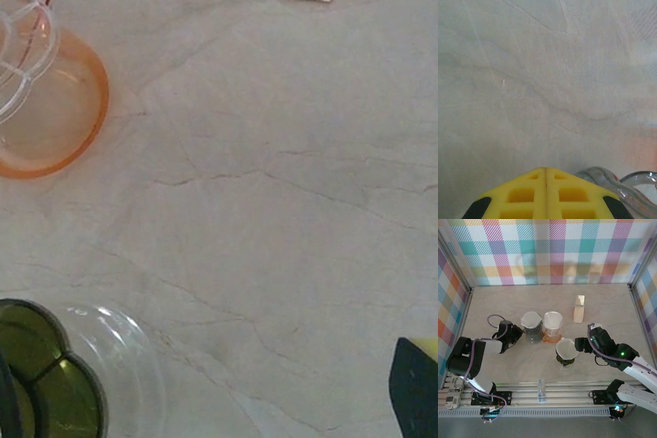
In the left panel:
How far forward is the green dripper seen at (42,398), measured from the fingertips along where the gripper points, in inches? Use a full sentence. The approach depth from the fingertips to the green dripper seen at (42,398) is about 2.5 inches.
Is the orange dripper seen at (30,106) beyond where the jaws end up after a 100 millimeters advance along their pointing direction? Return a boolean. True
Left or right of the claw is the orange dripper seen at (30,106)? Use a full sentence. To line up with the orange dripper seen at (30,106), the gripper must shift left.
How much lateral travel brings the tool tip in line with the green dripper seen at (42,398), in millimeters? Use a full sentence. To be in line with the green dripper seen at (42,398), the fingertips should slide 50 millimeters to the left.
